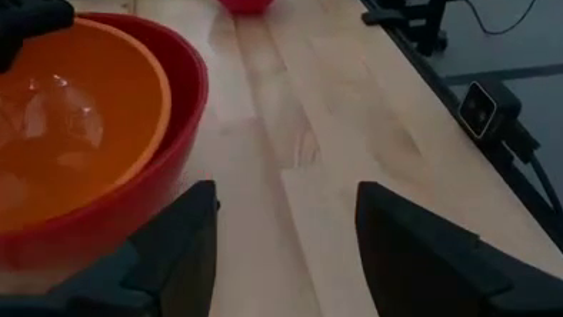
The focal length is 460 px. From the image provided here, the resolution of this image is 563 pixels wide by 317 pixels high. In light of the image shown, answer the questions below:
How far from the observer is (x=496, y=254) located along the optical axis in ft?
0.246

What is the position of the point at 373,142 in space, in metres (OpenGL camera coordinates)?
(0.091, 0.017, -0.468)

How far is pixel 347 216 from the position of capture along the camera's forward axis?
40.0cm

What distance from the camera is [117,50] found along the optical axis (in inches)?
13.52

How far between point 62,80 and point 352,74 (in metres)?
0.326

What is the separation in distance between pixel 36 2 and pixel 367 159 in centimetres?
31.2

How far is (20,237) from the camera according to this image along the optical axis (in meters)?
0.232

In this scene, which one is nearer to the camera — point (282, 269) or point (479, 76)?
point (282, 269)

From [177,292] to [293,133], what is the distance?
41.1 centimetres

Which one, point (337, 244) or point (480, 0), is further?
point (480, 0)

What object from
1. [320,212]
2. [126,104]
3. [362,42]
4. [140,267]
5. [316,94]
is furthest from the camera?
[362,42]

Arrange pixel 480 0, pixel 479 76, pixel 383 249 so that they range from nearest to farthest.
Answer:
pixel 383 249
pixel 479 76
pixel 480 0

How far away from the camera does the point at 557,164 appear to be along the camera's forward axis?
180.0 centimetres

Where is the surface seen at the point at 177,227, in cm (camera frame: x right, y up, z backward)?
(-1.8, -1.2, -7.8)

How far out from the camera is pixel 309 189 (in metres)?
0.420

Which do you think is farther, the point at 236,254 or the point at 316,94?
the point at 316,94

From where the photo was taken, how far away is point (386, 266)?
92 mm

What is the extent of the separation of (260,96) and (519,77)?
6.795 ft

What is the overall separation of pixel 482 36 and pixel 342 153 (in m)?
2.387

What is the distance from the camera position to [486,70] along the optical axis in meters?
2.277

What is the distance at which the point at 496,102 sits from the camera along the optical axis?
1.418 ft

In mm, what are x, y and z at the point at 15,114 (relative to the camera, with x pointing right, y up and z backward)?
(-213, 35, -354)

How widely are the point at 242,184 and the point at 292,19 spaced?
32.5 cm
